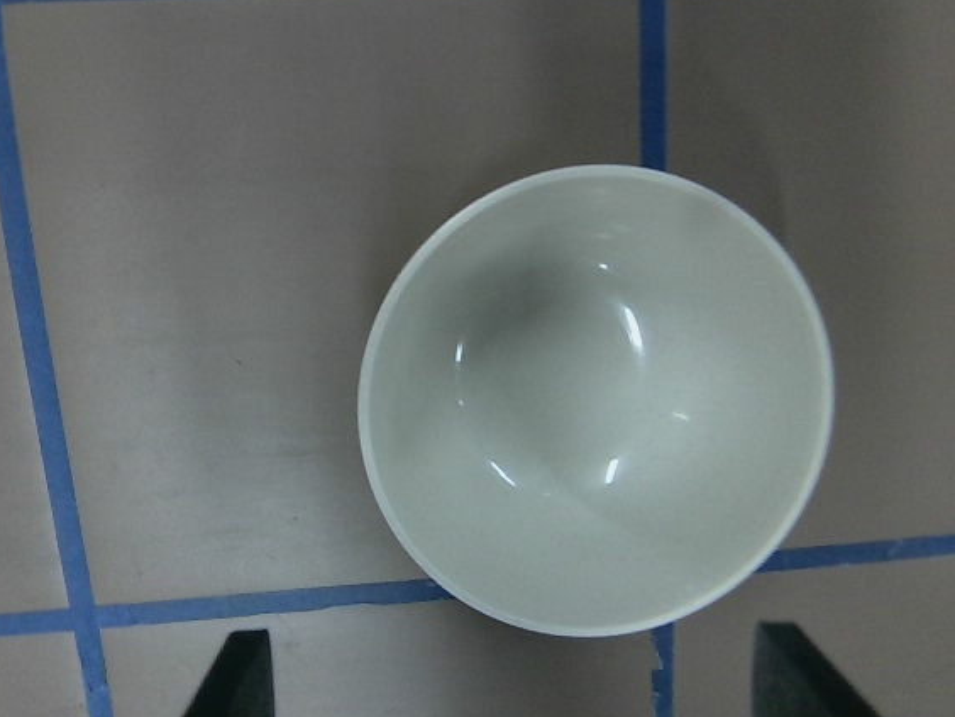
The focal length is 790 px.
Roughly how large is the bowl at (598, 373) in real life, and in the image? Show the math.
Real span ≈ 15.4 cm
Opposite edges: (359, 400), (832, 400)
Span in the image = 832 - 359 = 473 px
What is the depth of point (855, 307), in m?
0.313
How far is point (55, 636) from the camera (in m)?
0.316
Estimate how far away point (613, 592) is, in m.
0.275
